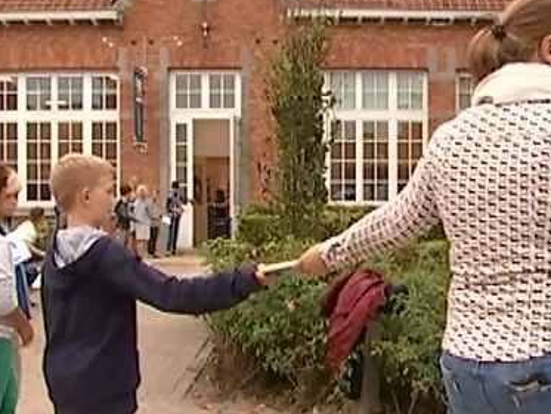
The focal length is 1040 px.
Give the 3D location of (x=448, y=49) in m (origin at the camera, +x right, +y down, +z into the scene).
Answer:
(3.72, -3.38, 22.30)

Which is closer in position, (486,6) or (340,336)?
(340,336)

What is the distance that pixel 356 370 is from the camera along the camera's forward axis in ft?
19.6

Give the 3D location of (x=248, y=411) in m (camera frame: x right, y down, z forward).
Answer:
(-0.18, 1.37, 6.97)

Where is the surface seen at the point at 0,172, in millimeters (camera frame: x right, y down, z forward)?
(-1288, -163, 4942)

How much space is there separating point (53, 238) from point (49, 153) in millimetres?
20082

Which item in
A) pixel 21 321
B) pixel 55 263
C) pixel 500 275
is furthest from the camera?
pixel 21 321

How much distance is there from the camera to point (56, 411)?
3704 millimetres

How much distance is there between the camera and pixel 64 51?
22726 millimetres

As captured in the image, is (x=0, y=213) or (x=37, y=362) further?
(x=37, y=362)

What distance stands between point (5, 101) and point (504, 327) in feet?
71.9

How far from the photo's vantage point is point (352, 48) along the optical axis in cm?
2241

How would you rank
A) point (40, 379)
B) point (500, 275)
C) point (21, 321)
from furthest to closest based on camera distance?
point (40, 379) > point (21, 321) > point (500, 275)

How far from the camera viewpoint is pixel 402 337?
6.04m

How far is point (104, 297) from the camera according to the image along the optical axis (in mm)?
3586

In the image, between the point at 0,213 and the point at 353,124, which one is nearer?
the point at 0,213

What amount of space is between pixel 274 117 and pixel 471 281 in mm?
7410

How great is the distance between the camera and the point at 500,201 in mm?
2407

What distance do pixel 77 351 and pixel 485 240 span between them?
173 cm

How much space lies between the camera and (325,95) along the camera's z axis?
965 cm

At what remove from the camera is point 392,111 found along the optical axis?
2263 cm

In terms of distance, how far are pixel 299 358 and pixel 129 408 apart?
3.18m

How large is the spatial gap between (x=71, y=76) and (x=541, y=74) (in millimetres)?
21308
